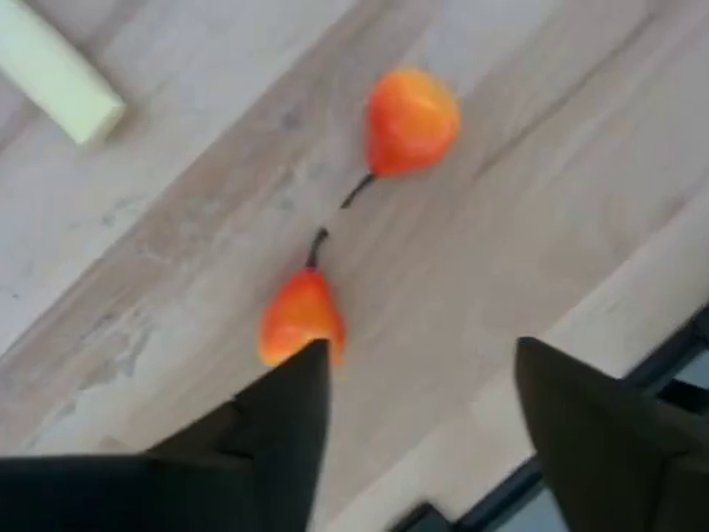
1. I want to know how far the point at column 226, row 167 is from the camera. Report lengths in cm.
16.3 cm.
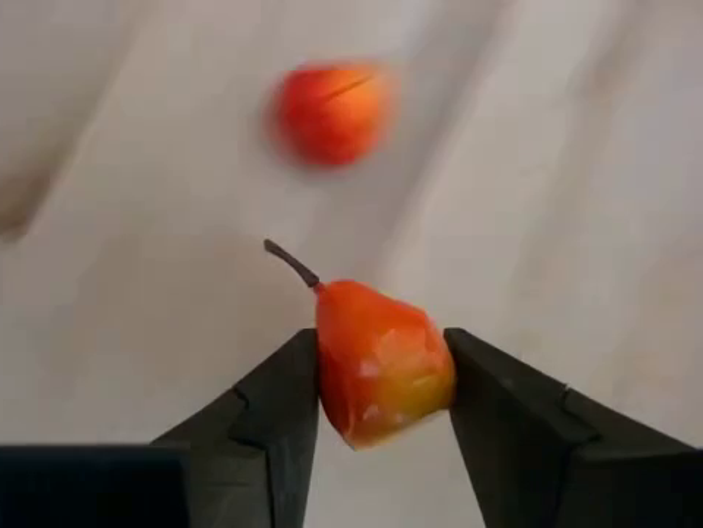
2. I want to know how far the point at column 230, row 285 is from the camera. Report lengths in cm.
13.4 cm.
